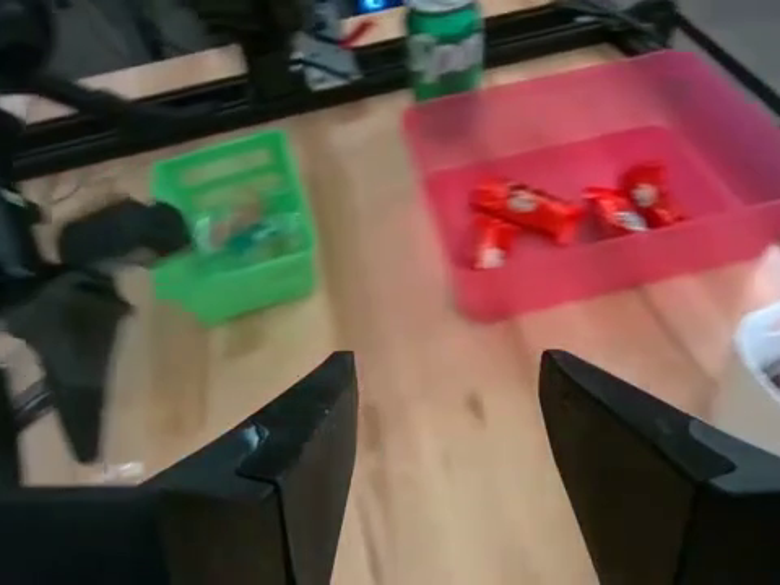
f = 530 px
[request] Which side of the green soda can at x=436, y=39, right or left as the camera sees it, would you poke so that it slides closer to the red-wrapped candy bar at x=616, y=213?
(A) right (B) left
[reply] (B)
[request] If a push sent the red-wrapped candy bar at x=616, y=213 sliding away from the green soda can at x=436, y=39, which direction would it head from the camera's viewpoint, right or left?
(A) right (B) left
[reply] (A)
[request] If fog creeps into the image from the top edge, which of the green soda can at x=436, y=39 or the small candy at x=519, y=203 is swallowed first?
(A) the small candy (B) the green soda can
[reply] (B)
